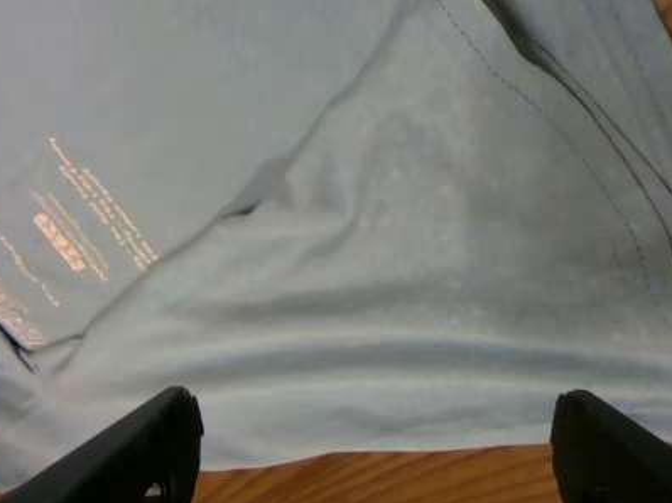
end effector lateral offset to the gray garment at (465, 272): Right by 3.3 cm.
remaining fingertip advance to the gray garment at (465, 272): 10.4 cm.
